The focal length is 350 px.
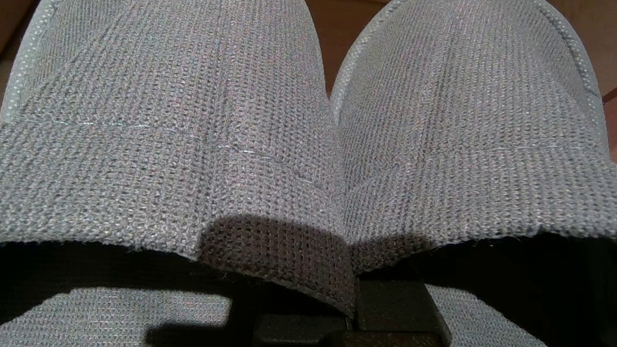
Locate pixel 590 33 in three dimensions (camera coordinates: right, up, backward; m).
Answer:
(0.479, 0.237, -0.601)

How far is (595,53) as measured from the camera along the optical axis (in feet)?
1.921

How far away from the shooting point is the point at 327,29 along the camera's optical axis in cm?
95.3

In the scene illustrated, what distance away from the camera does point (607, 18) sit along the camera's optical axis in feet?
1.882

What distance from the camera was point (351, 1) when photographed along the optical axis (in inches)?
39.77

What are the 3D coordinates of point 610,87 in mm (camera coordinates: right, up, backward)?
(473, 135, -553)

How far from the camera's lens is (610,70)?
55.8cm

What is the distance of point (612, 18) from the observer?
22.32 inches

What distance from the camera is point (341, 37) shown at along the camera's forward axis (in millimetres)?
949

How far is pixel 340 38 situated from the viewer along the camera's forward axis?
94.9cm

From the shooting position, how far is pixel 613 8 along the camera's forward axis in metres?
0.567
